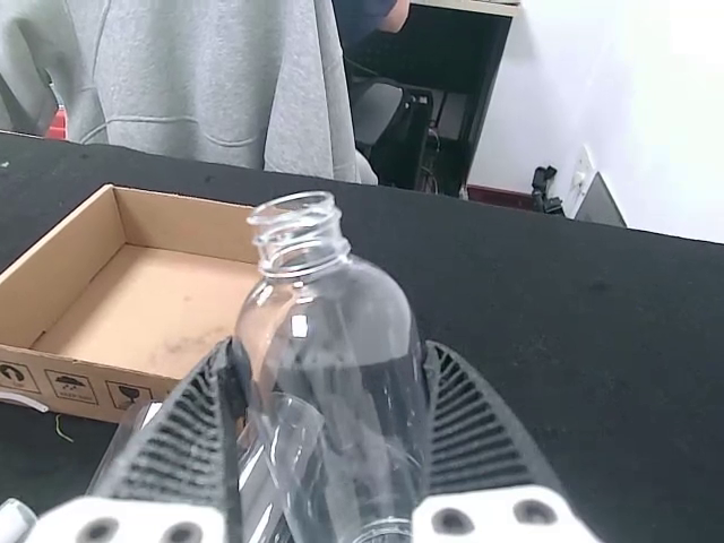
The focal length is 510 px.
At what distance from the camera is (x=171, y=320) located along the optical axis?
345mm

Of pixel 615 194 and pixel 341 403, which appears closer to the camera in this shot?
pixel 341 403

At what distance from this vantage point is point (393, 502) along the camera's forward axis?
0.120 m

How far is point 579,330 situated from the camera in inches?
14.33

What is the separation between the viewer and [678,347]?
35.8 cm

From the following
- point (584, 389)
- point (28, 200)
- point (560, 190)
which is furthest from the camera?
point (560, 190)

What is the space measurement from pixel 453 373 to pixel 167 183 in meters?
0.431

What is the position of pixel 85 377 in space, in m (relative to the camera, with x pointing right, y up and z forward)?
(-0.138, -0.057, 0.262)

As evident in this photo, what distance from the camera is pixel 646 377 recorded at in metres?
0.335

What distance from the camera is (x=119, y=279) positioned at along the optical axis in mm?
372

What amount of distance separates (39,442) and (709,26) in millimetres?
1202

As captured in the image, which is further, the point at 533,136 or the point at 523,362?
the point at 533,136

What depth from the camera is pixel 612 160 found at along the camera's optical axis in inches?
53.51

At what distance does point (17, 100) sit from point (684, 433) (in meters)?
0.826

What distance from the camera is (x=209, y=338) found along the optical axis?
0.334 meters

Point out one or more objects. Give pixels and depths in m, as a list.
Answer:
- upright uncapped bottle (328, 307): 0.110 m

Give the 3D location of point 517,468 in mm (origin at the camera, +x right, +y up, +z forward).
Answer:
(27, -34, 86)

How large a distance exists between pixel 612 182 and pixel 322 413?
143.1 cm
